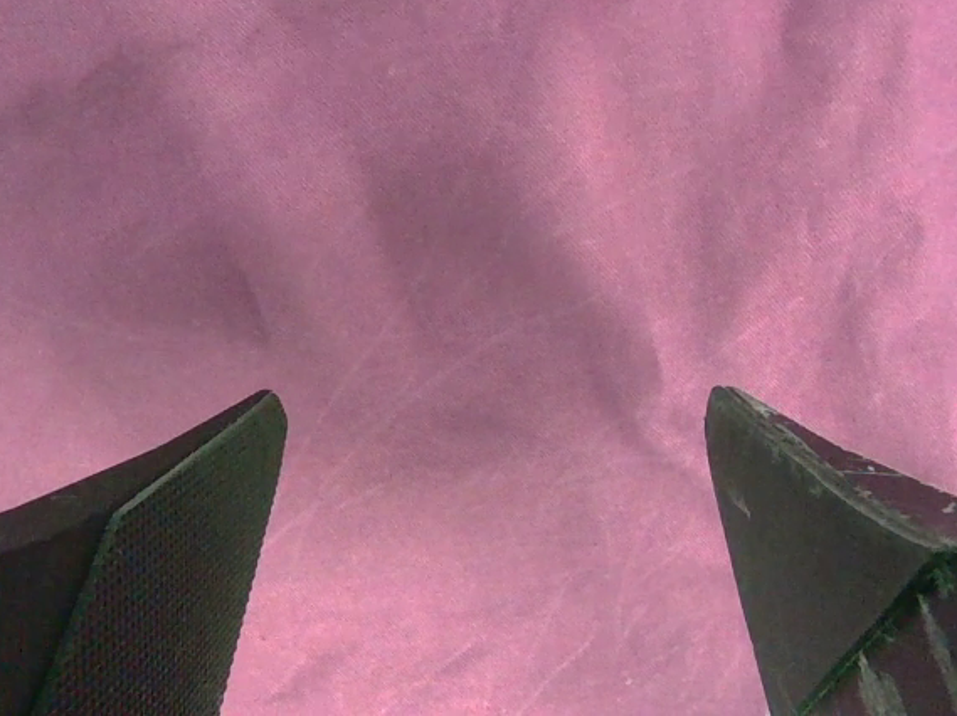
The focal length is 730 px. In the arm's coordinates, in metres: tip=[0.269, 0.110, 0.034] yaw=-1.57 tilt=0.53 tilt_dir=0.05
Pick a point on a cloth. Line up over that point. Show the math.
Cloth: pixel (495, 173)
Spot straight below the gripper: (491, 363)
Offset right in the picture ~ 0.001 m
Offset up in the picture ~ 0.044 m
Picture right, in the arm's axes = (cos(yaw), sin(yaw)) = (cos(-1.57), sin(-1.57)) = (0.001, -1.000)
Picture up, in the arm's axes = (-sin(yaw), cos(yaw)) = (1.000, 0.001)
Move = offset right * picture right + offset up * picture up = 0.001 * (0.001, -1.000) + 0.044 * (1.000, 0.001) = (0.044, -0.001) m
New position = tip + move = (0.269, 0.110) + (0.044, -0.001) = (0.313, 0.109) m
Length of the move = sqrt(0.044**2 + (-0.001)**2) = 0.044 m
Already lined up (within 0.02 m)? 0.044 >= 0.02, so no
